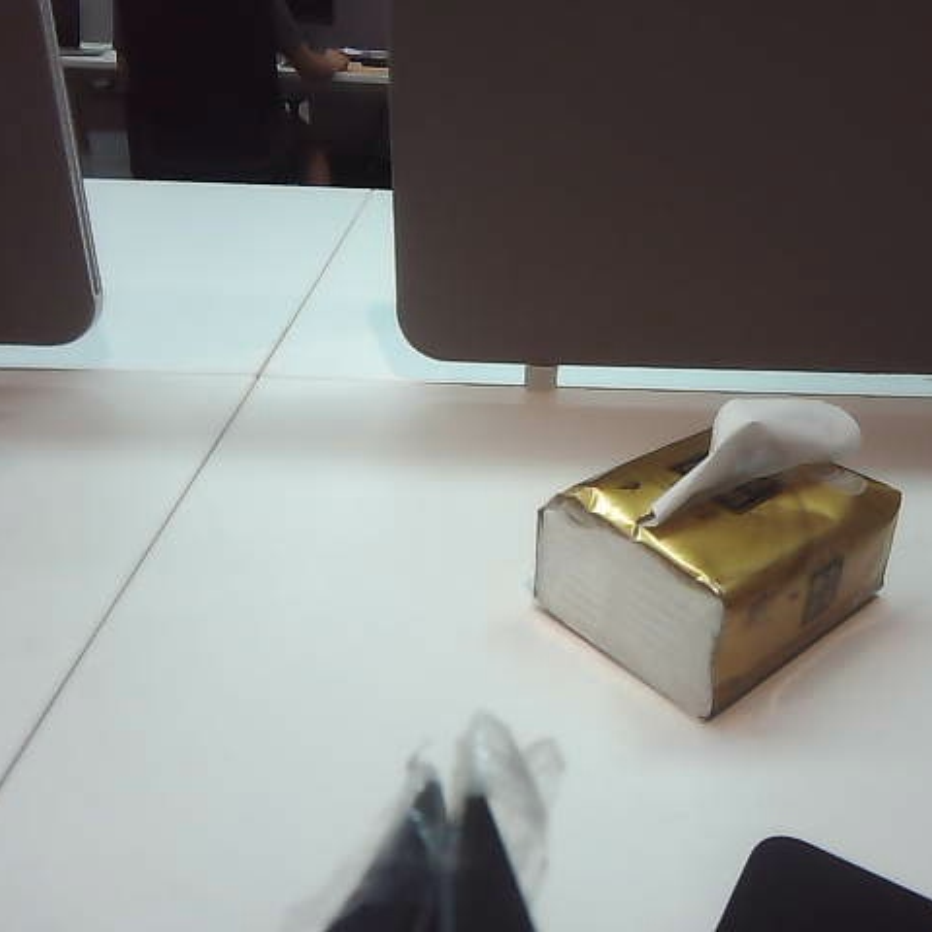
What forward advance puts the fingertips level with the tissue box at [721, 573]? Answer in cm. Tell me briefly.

20.3 cm in the pointing direction.

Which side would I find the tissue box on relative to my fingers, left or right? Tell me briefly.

Right, that's it.

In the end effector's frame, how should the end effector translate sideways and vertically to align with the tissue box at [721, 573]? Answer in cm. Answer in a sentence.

Move the gripper 7.6 cm to the right and 11.3 cm down.

